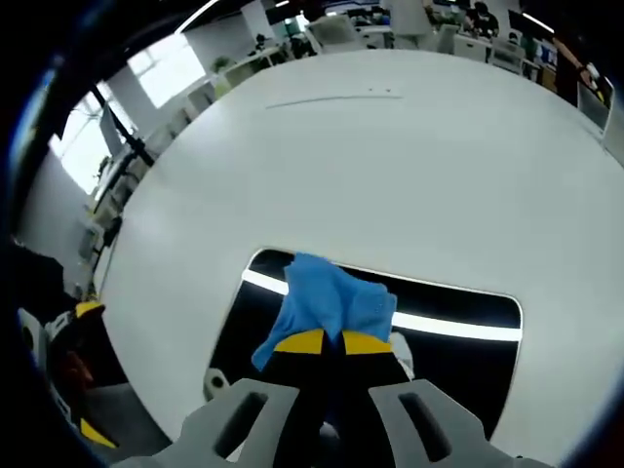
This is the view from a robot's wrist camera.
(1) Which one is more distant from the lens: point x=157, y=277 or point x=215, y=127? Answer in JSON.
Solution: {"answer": "point x=215, y=127"}
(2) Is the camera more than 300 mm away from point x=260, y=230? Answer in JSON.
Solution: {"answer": false}
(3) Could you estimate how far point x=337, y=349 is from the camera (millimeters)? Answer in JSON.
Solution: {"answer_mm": 99}
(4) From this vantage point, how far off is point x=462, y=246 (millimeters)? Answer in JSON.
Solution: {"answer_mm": 139}
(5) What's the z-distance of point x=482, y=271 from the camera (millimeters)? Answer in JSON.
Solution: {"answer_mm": 124}
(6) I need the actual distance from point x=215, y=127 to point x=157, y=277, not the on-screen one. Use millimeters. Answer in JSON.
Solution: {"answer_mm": 404}
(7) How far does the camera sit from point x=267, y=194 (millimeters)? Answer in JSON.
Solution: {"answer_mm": 223}
